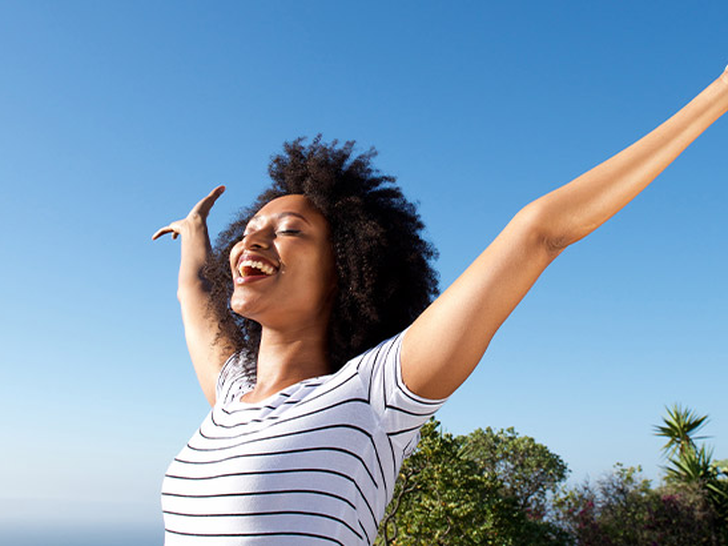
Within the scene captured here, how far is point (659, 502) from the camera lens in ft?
75.2

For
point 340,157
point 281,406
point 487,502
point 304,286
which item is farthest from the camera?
point 487,502

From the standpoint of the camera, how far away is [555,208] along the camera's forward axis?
1398 mm

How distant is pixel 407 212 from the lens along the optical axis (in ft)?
8.06

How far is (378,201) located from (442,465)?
14.1 meters

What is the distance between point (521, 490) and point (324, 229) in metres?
24.8

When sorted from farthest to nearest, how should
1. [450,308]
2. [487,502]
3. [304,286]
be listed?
1. [487,502]
2. [304,286]
3. [450,308]

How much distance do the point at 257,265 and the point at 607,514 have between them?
78.2 feet

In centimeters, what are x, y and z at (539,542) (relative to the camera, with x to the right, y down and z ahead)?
(548, 842, 2164)

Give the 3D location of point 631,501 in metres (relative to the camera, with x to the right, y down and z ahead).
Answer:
(8.93, 7.63, 23.04)

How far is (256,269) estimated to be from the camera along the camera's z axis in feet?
7.03

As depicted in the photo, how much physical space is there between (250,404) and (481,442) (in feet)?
82.4

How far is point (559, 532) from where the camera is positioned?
23015 millimetres

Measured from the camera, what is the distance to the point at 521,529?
18263 millimetres

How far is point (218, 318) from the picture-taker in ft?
9.07

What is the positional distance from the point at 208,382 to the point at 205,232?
2.62 feet

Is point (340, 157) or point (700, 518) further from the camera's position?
point (700, 518)

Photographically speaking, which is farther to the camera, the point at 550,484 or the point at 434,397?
the point at 550,484

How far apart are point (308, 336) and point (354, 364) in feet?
1.56

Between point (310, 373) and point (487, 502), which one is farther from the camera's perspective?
point (487, 502)

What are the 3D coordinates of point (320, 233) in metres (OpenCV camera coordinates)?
(-0.14, -0.13, 2.24)

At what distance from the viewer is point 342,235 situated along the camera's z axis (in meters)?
2.26

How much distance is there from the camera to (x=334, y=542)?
157cm
